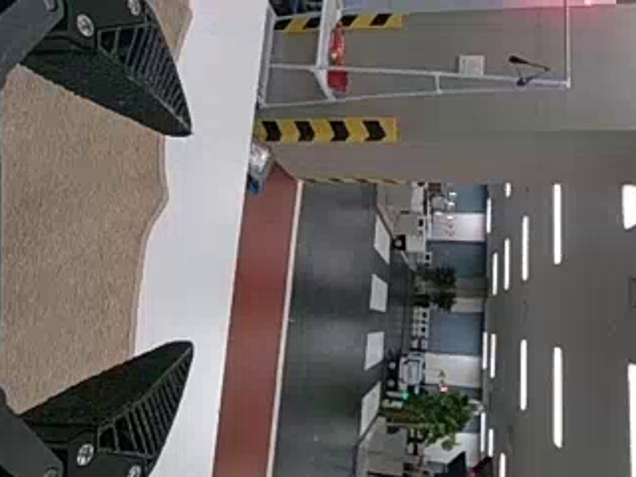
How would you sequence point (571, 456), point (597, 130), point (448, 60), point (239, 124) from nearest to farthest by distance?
point (239, 124), point (597, 130), point (448, 60), point (571, 456)

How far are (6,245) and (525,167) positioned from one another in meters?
2.610

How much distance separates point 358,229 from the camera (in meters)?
5.647

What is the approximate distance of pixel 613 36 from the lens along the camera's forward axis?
6.397 feet

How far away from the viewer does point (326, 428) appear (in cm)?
444.5

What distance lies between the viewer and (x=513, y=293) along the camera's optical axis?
9.046 meters

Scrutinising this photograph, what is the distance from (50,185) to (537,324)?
308.03 inches

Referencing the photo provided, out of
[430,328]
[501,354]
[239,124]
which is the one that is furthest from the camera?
[430,328]

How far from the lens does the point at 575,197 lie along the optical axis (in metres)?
5.256

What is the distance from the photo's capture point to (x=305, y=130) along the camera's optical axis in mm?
2336

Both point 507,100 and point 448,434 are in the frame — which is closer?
point 507,100

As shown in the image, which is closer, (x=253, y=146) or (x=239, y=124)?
(x=239, y=124)

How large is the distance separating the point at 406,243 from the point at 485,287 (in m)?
6.104

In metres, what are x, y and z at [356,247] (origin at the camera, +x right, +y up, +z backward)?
(0.507, -0.114, -5.499)

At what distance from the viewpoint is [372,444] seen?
720.1 cm

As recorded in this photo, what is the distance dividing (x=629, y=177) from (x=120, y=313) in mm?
2870

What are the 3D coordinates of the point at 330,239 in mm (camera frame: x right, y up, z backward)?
(137, -9, -4226)

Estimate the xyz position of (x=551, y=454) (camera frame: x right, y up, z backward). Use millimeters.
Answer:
(3265, -3024, -5713)

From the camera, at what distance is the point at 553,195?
634.7 centimetres

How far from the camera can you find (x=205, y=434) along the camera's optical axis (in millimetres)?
501

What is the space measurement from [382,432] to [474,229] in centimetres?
753.6

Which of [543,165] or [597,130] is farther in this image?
[543,165]

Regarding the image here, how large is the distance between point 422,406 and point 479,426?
16.191ft
